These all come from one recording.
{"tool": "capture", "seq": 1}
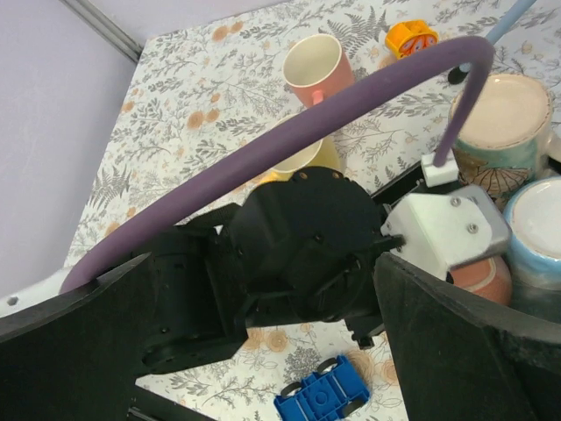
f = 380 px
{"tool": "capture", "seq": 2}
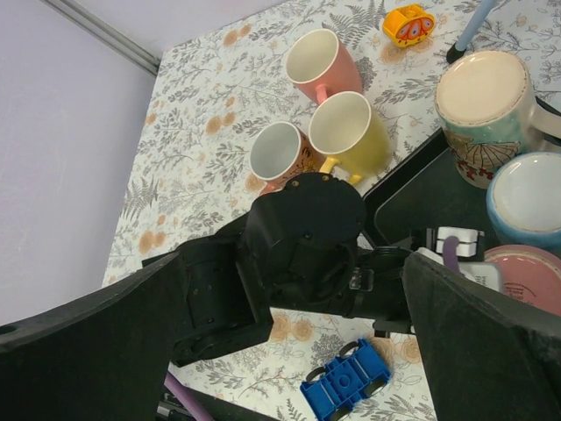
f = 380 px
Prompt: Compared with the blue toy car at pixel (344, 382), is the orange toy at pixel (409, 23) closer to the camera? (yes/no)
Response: No.

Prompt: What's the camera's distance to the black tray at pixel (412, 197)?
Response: It's roughly 46.5 centimetres from the lens.

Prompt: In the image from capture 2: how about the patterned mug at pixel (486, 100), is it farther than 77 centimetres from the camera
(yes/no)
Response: No.

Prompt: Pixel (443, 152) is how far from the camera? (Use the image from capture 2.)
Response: About 45.9 centimetres from the camera.

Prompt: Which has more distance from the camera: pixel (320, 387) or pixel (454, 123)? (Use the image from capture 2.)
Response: Pixel (320, 387) is the farther one.

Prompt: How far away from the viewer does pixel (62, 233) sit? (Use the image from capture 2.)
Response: Roughly 79.9 centimetres from the viewpoint.

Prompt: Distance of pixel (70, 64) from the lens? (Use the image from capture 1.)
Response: Maybe 79.1 centimetres.

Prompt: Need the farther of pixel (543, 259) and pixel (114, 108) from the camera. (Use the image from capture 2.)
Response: Pixel (114, 108) is deeper.

